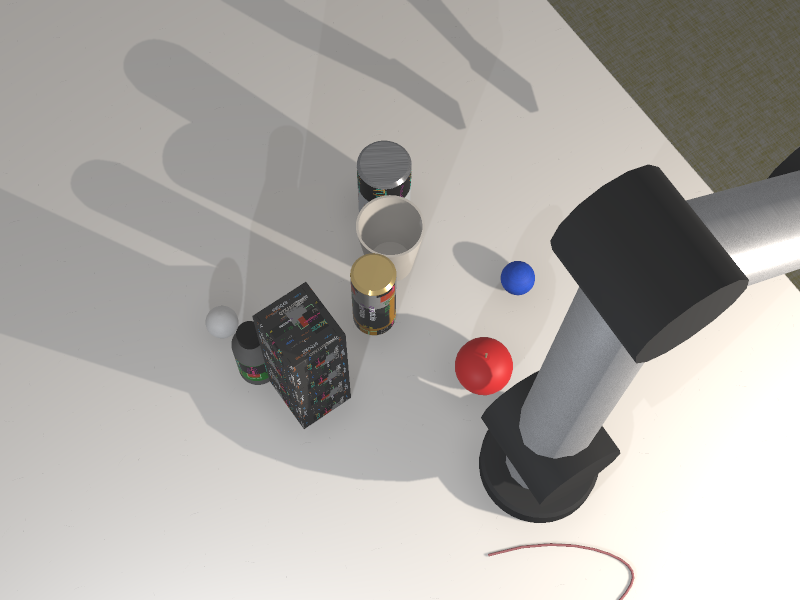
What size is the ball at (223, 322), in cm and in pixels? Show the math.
Physical size ≈ 3.8 cm
Opposite edges: (205, 322), (237, 322)
Size in pixels = 237 - 205 = 32 px
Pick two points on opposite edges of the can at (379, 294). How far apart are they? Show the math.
Physical size ≈ 5.0 cm
Opposite edges: (351, 294), (395, 294)
Size in pixels = 395 - 351 = 44 px
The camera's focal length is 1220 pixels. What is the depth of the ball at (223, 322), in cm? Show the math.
Distance from the camera = focal length * physical size / size in pixels = 1220 * 3.8 / 32 = 144.9 cm
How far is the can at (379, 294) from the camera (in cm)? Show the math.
Distance from the camera = focal length * physical size / size in pixels = 1220 * 5.0 / 44 = 138.6 cm
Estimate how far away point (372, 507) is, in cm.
142.5
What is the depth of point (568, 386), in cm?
111.0
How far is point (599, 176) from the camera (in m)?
1.596
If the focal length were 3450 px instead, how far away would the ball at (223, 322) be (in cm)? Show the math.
Distance from the camera = focal length * physical size / size in pixels = 3450 * 3.8 / 32 = 409.7 cm
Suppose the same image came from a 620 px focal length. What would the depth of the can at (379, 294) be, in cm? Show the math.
Distance from the camera = focal length * physical size / size in pixels = 620 * 5.0 / 44 = 70.5 cm
